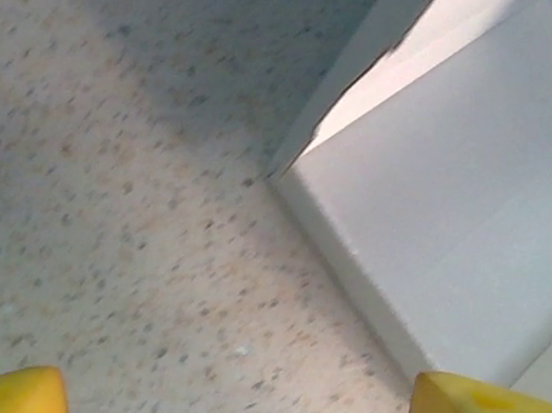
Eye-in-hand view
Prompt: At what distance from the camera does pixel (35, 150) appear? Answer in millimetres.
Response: approx. 186 mm

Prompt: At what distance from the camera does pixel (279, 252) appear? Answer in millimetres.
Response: approx. 214 mm

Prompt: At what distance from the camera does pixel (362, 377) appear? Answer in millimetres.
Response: approx. 218 mm

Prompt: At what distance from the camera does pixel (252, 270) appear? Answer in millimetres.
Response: approx. 209 mm

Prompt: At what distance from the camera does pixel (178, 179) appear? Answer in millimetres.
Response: approx. 204 mm

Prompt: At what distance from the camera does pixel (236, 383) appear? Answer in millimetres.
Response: approx. 199 mm

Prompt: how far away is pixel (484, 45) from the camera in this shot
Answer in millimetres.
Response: approx. 271 mm

